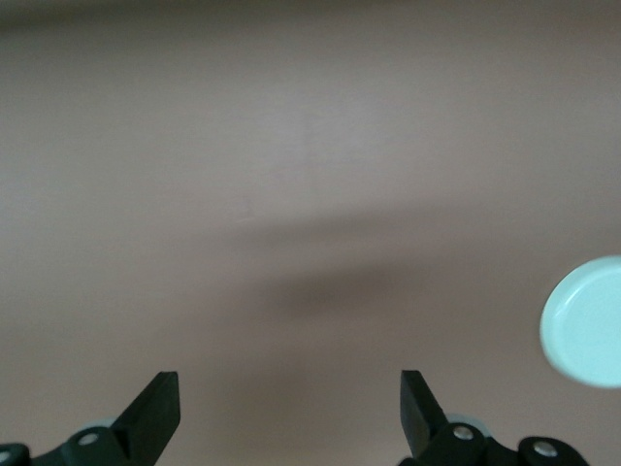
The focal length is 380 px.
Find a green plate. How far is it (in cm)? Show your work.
Position in the image: (586, 320)
Endpoints: (580, 265), (580, 382)
Span in the image = 382 - 265 = 117 px
Real span ≈ 16.3 cm
Distance from the camera = focal length · real span / span in the image = 380 · 16.3 / 117 = 52.9 cm
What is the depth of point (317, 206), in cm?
48.3
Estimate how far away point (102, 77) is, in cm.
46.3
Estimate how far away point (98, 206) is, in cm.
49.0
